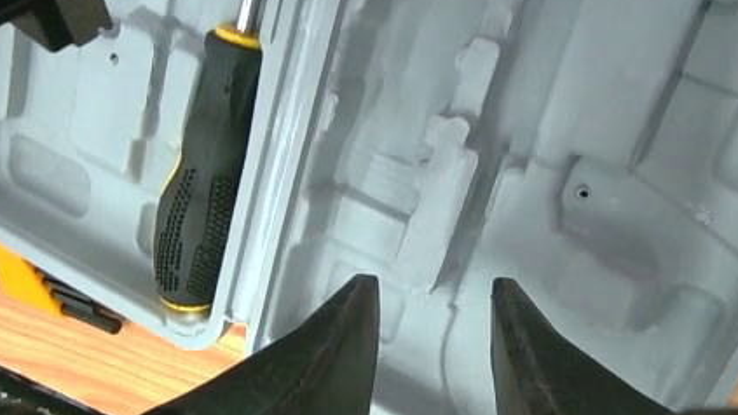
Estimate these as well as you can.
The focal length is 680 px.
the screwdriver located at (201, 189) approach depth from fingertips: 1.6 in
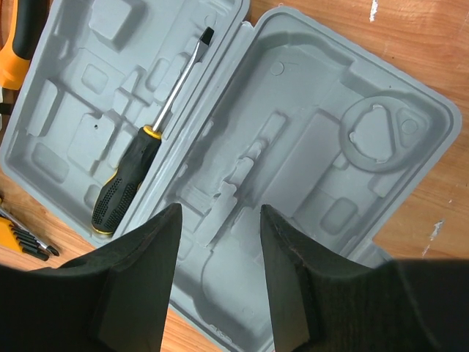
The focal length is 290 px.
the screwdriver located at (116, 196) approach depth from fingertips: 1.2 in
